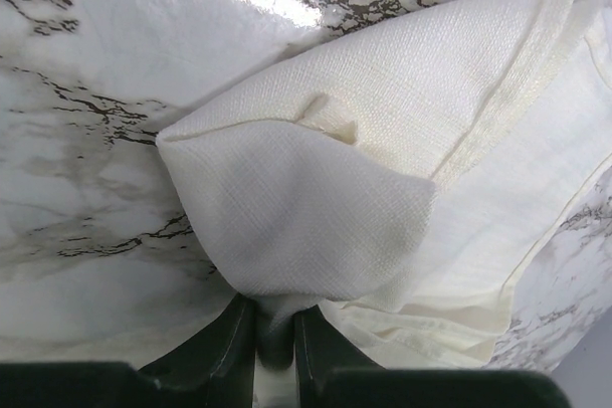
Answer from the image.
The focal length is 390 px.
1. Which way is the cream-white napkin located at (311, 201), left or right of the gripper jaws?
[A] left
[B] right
B
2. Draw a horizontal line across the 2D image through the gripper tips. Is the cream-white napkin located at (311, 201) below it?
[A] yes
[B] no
B
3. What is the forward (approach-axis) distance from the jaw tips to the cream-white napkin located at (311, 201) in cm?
0.6 centimetres
